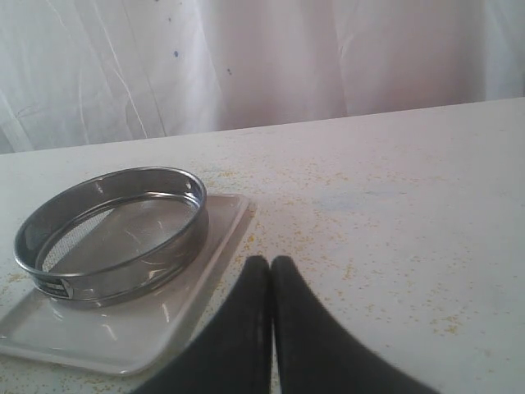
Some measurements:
I'm aiming for the tray at pixel (124,338): left or right from here? Answer in JSON.
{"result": "left"}

How much more forward travel do the fingers need to be level with the tray at pixel (124,338), in cm? Round it. Answer in JSON.
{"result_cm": 18}

Do the fingers need to come up or go down in the wrist cam's view to aim at the tray at pixel (124,338)? Answer in JSON.
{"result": "down"}

